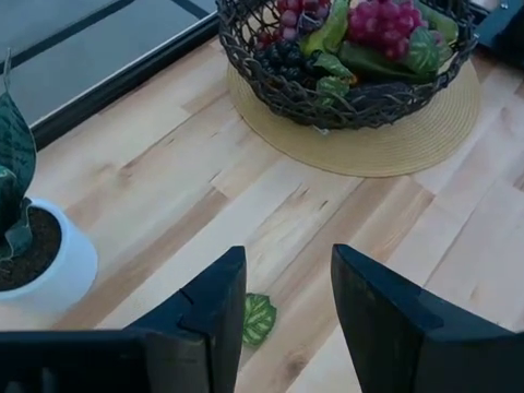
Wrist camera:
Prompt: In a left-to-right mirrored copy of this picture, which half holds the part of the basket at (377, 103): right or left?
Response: left

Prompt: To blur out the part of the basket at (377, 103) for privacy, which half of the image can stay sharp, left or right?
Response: left

